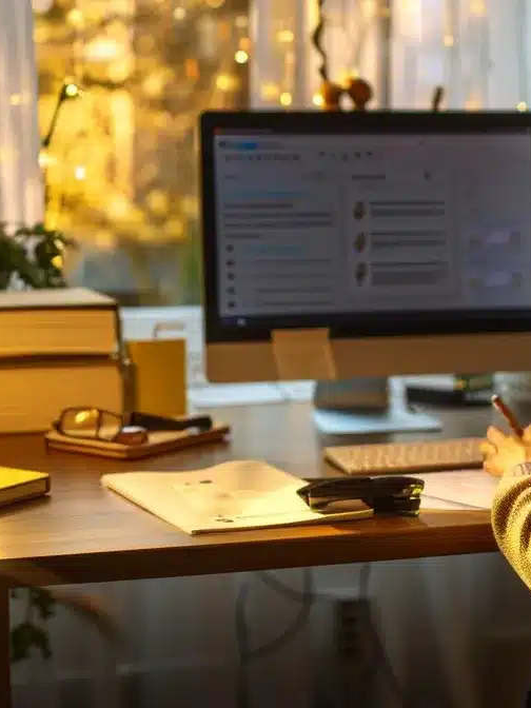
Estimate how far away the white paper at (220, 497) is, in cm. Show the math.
Edge pixels: (102, 477), (371, 514)
Physical span ≈ 29.1 cm
Apparent span = √((371 - 102)² + (514 - 477)²) = 272 px
Focal length ≈ 1590 px
Depth = focal length × physical span / apparent span = 1590 × 29.1 / 272 = 170.1 cm
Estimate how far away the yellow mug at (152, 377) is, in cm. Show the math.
Edge pixels: (157, 339), (157, 416)
Physical span ≈ 10.8 cm
Apparent span = 416 - 339 = 77 px
Depth = focal length × physical span / apparent span = 1590 × 10.8 / 77 = 223.0 cm
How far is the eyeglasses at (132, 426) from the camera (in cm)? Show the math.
Edge pixels: (52, 421), (202, 433)
Physical span ≈ 19.8 cm
Apparent span = √((202 - 52)² + (433 - 421)²) = 150 px
Depth = focal length × physical span / apparent span = 1590 × 19.8 / 150 = 209.9 cm
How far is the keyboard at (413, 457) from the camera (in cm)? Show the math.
Edge pixels: (326, 462), (482, 452)
Physical span ≈ 18.9 cm
Apparent span = √((482 - 326)² + (462 - 452)²) = 156 px
Depth = focal length × physical span / apparent span = 1590 × 18.9 / 156 = 192.6 cm
